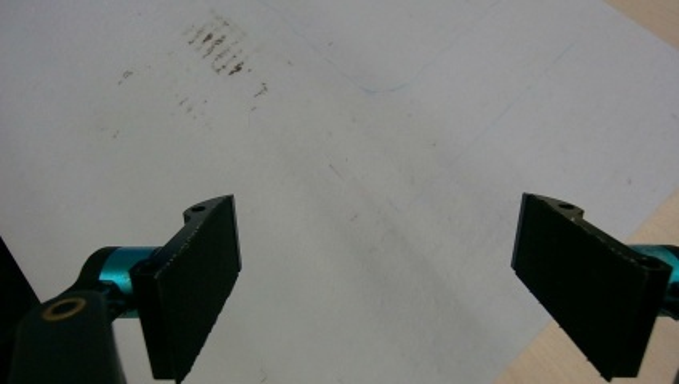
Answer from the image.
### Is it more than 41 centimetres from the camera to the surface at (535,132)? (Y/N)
N.

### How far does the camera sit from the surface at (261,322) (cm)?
25.2 centimetres.

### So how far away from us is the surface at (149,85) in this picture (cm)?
31.1 centimetres.

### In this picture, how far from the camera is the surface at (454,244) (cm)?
25.4 centimetres.

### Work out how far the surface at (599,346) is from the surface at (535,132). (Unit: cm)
23.6 centimetres.

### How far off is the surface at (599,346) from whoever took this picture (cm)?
7.1 centimetres.

